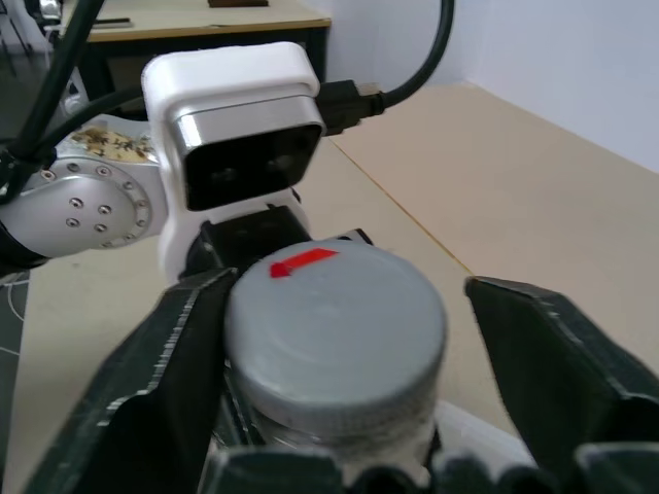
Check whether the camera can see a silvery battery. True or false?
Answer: False.
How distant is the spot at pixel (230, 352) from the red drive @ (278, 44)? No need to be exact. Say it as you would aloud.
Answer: Not in view.
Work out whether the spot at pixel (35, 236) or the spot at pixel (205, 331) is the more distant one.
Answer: The spot at pixel (35, 236).
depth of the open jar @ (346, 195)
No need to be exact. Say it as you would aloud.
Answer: Not visible.
